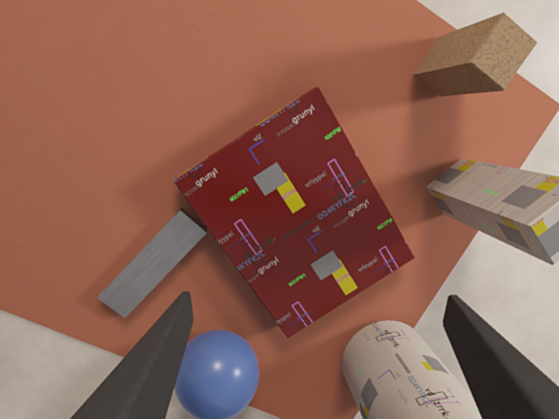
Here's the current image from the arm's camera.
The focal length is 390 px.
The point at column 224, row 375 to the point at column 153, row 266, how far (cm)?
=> 8.4 cm.
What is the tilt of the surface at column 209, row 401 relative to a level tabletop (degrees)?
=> 8°.
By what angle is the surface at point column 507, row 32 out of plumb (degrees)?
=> 90°.
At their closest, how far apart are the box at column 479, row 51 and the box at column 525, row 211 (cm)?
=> 4.7 cm.
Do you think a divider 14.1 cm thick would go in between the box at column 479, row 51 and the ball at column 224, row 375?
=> Yes.
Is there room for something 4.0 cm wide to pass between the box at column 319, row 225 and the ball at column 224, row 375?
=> No.
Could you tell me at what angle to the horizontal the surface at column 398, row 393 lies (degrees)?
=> 90°.
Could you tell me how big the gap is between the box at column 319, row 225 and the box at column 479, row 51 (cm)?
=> 6.2 cm.
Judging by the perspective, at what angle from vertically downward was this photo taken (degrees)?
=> 15°.
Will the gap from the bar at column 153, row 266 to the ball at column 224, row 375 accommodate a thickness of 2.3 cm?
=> Yes.
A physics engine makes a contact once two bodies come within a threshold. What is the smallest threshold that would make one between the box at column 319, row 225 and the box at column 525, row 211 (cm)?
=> 3.5 cm.
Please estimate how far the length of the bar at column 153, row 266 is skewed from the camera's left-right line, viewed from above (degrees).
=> 46°.
